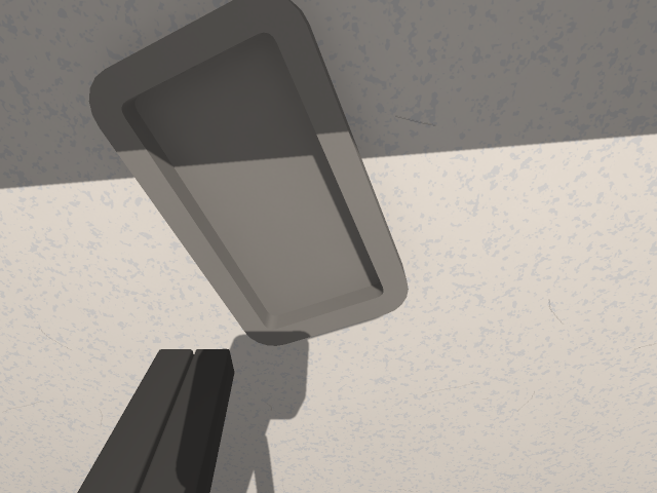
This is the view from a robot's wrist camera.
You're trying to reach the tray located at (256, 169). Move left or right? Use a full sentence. To bring the tool in line with the tray located at (256, 169), nudge it right.
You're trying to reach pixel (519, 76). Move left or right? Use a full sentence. To bring the tool in line with pixel (519, 76), nudge it right.
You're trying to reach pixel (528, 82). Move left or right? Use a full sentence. To bring the tool in line with pixel (528, 82), nudge it right.
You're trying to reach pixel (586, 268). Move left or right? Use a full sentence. To bring the tool in line with pixel (586, 268), nudge it right.
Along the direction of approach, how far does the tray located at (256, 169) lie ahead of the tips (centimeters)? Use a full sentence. Depth-wise, along the approach, the tray located at (256, 169) lies in front of the fingers by 3.6 cm.
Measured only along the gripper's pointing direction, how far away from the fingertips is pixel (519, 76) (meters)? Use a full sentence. In the gripper's forward direction, the gap from the tips to pixel (519, 76) measures 0.039 m.
